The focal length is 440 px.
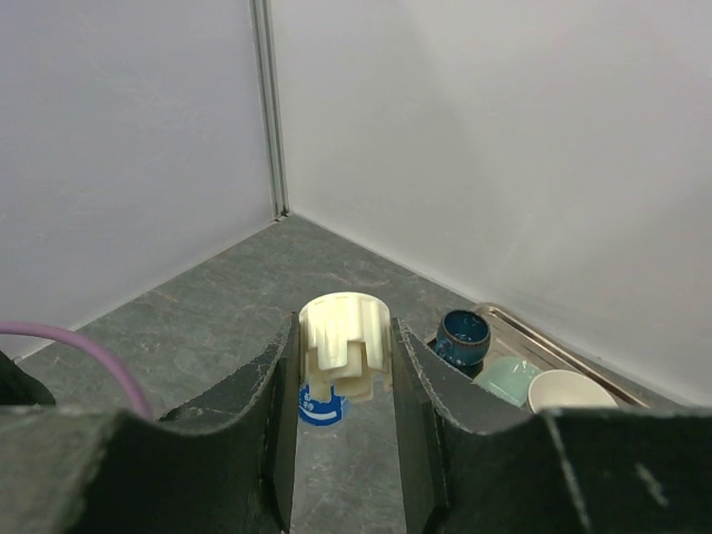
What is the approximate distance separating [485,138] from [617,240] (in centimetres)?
25.6

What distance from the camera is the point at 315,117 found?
3.045ft

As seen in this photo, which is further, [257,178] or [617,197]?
[257,178]

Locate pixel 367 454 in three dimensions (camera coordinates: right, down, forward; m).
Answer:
(0.019, 0.254, 0.589)

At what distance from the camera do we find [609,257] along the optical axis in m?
0.66

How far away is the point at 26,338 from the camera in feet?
2.54

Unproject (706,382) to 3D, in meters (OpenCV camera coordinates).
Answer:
(0.538, 0.174, 0.655)

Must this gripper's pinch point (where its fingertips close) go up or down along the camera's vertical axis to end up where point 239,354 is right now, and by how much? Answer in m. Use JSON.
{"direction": "down", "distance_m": 0.125}

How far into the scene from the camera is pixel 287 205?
1137 millimetres

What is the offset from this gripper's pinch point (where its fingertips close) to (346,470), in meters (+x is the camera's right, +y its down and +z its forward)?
(-0.008, 0.248, 0.425)

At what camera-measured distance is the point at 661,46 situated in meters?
0.51

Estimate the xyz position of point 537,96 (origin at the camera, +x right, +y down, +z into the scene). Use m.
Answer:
(0.267, -0.249, 0.625)

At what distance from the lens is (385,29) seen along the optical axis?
72.9 cm

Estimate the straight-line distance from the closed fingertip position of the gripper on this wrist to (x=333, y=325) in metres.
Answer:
0.01

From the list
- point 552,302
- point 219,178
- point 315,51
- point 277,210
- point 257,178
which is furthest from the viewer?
point 277,210

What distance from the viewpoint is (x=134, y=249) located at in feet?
2.89

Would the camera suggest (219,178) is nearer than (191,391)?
No

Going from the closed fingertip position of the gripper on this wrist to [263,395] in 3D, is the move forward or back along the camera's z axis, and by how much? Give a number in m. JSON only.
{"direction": "back", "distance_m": 0.065}

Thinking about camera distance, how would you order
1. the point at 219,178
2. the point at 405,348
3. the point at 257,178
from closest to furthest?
the point at 405,348, the point at 219,178, the point at 257,178

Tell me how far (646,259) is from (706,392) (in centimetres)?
23.4

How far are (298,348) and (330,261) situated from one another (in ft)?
2.65

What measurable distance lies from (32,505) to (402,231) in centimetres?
90.3

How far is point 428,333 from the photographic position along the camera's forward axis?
774 millimetres

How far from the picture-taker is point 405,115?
2.566 ft

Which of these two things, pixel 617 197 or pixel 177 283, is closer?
pixel 617 197

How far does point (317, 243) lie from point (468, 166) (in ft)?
1.29

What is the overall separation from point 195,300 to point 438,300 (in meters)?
0.47
